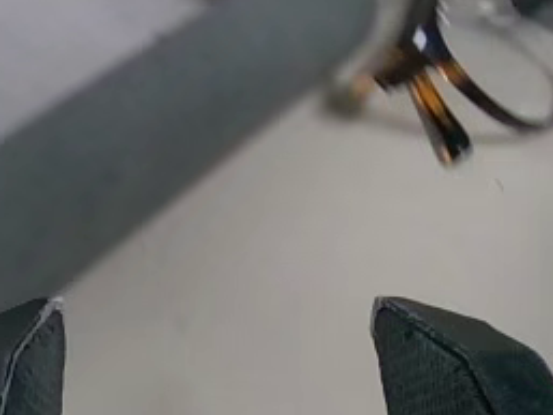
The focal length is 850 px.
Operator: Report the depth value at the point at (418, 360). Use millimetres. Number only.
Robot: 92
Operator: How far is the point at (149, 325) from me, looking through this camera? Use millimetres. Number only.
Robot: 150
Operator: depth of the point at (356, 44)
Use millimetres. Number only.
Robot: 192
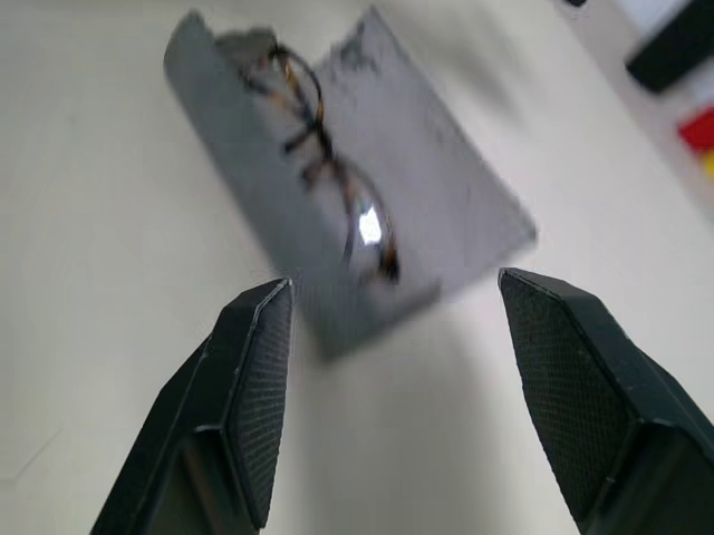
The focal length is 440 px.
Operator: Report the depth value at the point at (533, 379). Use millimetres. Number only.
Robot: 84
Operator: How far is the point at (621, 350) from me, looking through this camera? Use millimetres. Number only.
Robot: 65
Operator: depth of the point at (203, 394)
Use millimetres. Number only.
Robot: 63
